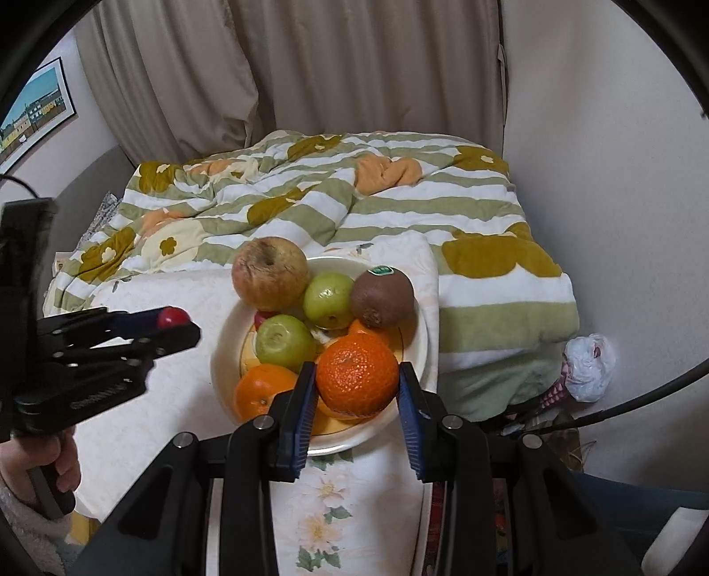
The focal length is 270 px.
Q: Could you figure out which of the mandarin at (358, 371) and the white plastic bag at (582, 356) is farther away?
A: The white plastic bag.
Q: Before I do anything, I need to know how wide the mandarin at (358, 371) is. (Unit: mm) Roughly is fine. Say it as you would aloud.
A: Thirty-three millimetres.
